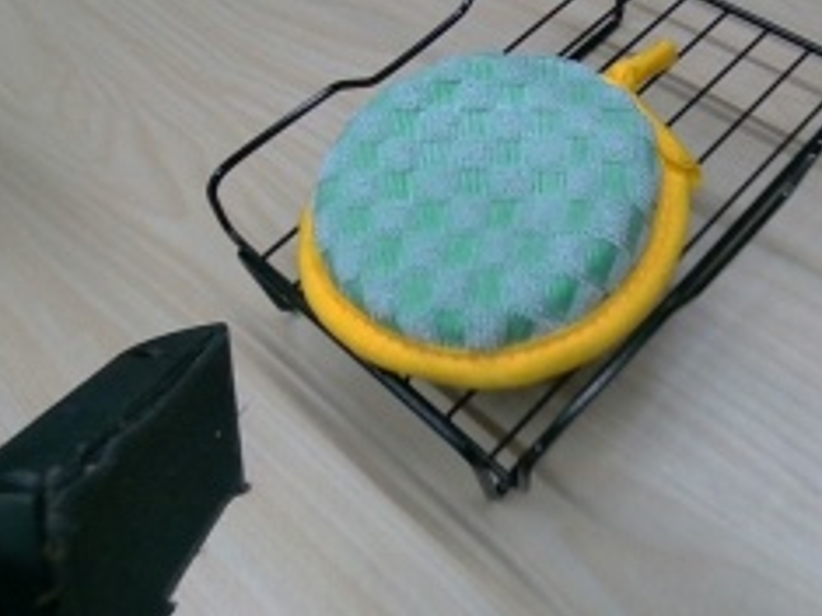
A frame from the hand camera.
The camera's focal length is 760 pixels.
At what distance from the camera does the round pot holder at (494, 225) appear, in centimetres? Roughly 21.4 cm.
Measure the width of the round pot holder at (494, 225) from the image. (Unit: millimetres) Roughly 117 mm.
